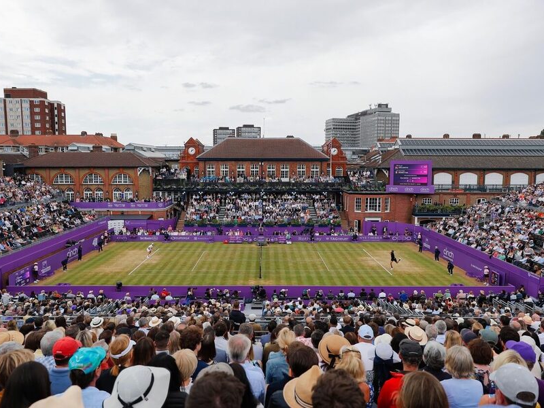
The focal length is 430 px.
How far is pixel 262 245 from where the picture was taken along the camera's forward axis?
139 ft

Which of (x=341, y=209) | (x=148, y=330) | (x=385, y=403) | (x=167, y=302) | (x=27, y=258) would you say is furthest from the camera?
(x=341, y=209)

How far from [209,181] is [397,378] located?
174 feet

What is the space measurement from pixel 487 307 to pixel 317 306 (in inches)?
304

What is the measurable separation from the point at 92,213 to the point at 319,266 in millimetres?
28055

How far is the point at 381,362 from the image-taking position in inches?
265

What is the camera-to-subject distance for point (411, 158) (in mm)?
58933

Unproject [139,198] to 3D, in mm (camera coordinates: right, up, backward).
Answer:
(-17232, 657, -55833)

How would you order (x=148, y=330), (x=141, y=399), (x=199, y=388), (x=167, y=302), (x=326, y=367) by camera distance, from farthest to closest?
(x=167, y=302), (x=148, y=330), (x=326, y=367), (x=141, y=399), (x=199, y=388)

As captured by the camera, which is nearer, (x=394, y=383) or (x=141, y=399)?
(x=141, y=399)

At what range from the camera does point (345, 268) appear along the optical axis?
33.2 meters

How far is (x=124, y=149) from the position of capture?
260ft

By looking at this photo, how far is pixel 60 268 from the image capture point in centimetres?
3359

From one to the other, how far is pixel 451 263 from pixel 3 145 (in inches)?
2700

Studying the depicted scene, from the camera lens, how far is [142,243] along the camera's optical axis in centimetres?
4368

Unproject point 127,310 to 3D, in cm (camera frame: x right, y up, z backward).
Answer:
(-614, -452, -1830)

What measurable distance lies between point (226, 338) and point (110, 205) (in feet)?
154

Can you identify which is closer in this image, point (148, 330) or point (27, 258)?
point (148, 330)

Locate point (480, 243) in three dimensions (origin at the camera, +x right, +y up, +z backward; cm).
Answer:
(1597, -305, -3350)

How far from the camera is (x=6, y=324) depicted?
39.9ft

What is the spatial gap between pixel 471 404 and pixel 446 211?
46.8 meters

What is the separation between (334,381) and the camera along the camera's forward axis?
3.55 meters
